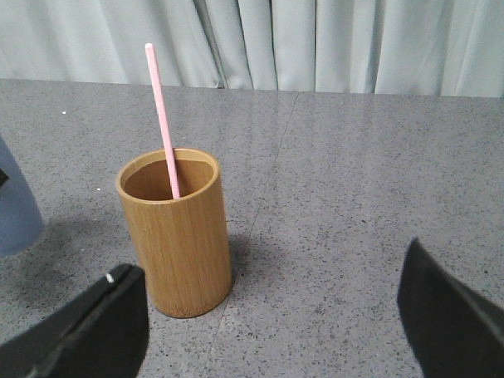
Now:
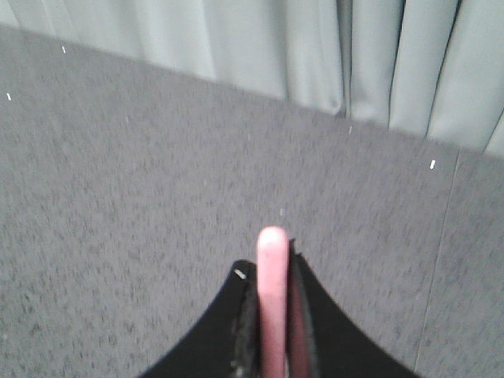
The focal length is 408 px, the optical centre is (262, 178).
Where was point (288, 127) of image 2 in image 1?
[185, 100]
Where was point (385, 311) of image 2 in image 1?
[250, 168]
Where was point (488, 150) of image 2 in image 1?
[316, 90]
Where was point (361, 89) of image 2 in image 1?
[229, 66]
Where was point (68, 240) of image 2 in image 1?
[36, 176]
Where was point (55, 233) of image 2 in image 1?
[25, 174]
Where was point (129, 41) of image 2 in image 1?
[56, 68]
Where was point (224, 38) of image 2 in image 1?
[128, 49]
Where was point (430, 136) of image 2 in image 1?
[280, 90]
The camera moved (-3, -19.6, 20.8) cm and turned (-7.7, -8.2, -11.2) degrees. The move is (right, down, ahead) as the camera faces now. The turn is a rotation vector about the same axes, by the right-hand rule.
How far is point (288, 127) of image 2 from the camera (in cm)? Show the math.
Same point in image 1: (185, 100)
Lens distortion: small
Without the rotation = (185, 100) rotated by (7.7, 8.2, 11.2) degrees = (265, 35)
Shift in y = 35 - 127 = -92 px
Pixels from centre = 35 - 178 = -143 px
Depth = (focal length * move down - pixels from centre * move ahead) / shift = (408 * (-19.6) - (-143) * 20.8) / (-92) = (-7996.8 - (-2974.4)) / (-92) = -5022.4 / (-92) = 54.6 cm
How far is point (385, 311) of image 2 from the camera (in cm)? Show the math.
Same point in image 1: (250, 168)
Lens distortion: small
Without the rotation = (250, 168) rotated by (7.7, 8.2, 11.2) degrees = (316, 116)
Shift in y = 116 - 311 = -195 px
Pixels from centre = 116 - 178 = -62 px
Depth = (focal length * move down - pixels from centre * move ahead) / shift = (408 * (-19.6) - (-62) * 20.8) / (-195) = (-7996.8 - (-1289.6)) / (-195) = -6707.2 / (-195) = 34.4 cm
